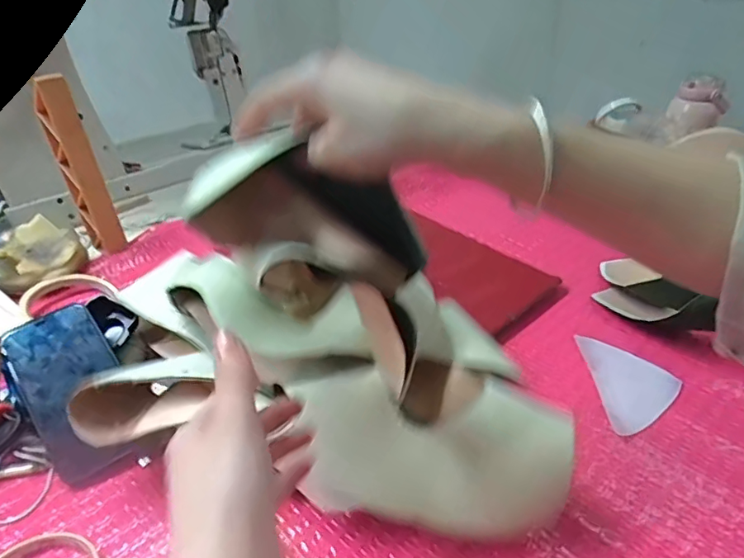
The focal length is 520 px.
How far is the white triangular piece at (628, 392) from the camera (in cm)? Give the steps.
Opposite edges: (582, 335), (624, 436)
Actual size: about 10.5 cm
Apparent size = sqrt((624 - 582)^2 + (436 - 335)^2) = 109 px
Distance = focal length * actual size / apparent size = 520 * 10.5 / 109 = 50.1 cm
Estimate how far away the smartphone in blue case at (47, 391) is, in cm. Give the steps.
Opposite edges: (53, 311), (125, 457)
Actual size: about 14.0 cm
Apparent size = sqrt((125 - 53)^2 + (457 - 311)^2) = 163 px
Distance = focal length * actual size / apparent size = 520 * 14.0 / 163 = 44.7 cm
